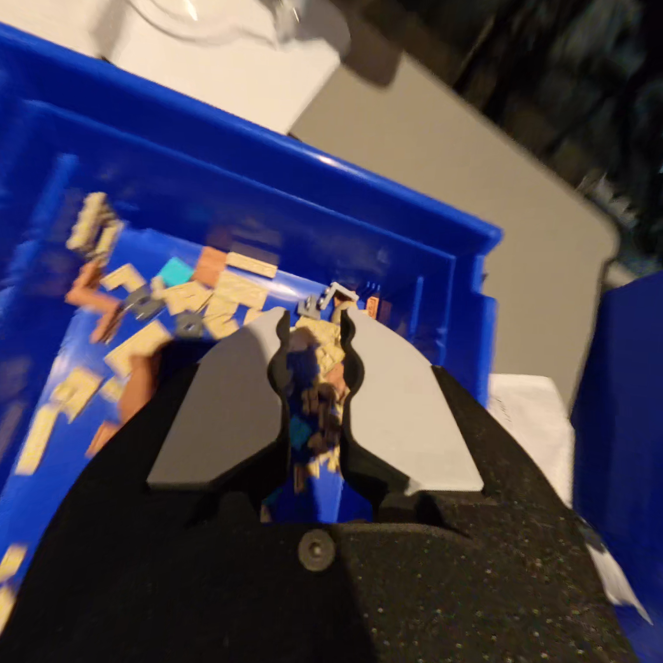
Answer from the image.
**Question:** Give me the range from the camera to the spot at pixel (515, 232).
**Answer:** 30cm

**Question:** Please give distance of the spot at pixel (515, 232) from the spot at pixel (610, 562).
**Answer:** 25cm

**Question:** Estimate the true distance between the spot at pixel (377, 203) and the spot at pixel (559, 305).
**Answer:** 24cm

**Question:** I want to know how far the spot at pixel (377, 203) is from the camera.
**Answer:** 15cm

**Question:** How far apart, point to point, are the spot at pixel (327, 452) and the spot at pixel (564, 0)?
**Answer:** 262cm

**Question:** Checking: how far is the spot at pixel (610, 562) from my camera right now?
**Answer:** 18cm

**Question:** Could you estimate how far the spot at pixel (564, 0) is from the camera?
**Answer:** 170cm

